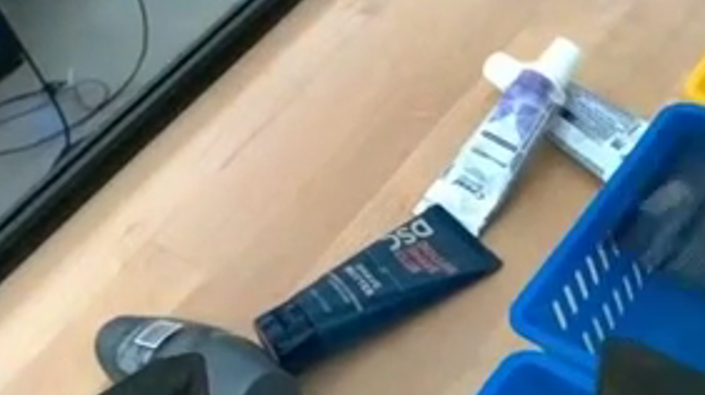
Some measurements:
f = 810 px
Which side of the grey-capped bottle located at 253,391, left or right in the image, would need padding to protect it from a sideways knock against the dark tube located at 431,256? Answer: Right.
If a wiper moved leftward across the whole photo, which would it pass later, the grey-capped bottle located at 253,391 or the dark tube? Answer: The grey-capped bottle.
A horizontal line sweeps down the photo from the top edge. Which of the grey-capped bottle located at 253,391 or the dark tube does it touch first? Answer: The dark tube.
